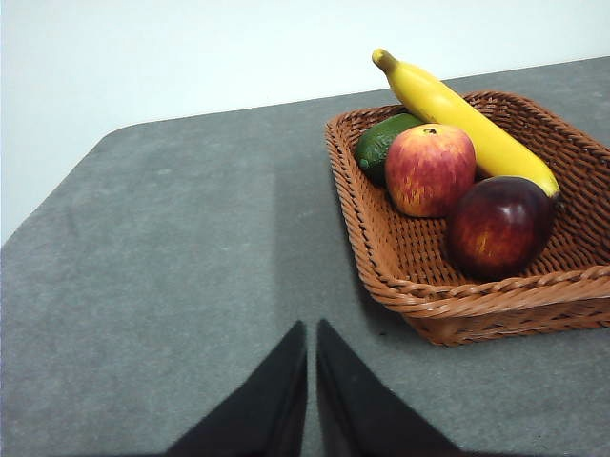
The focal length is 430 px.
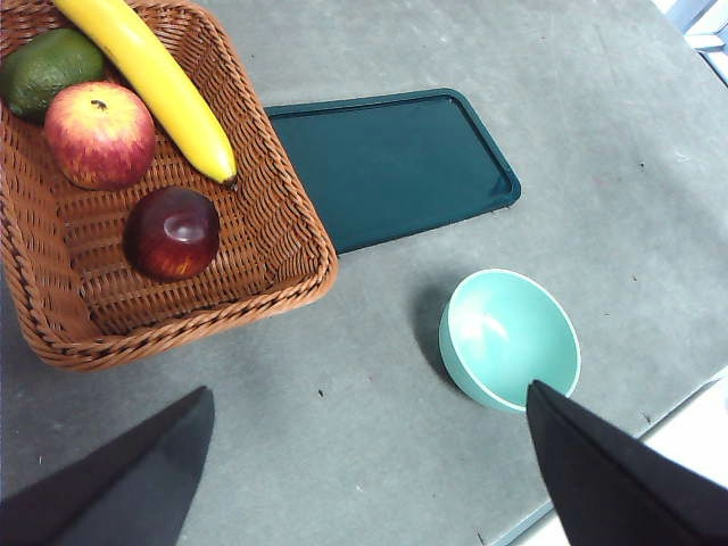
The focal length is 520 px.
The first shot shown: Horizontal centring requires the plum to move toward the left.
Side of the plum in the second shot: left.
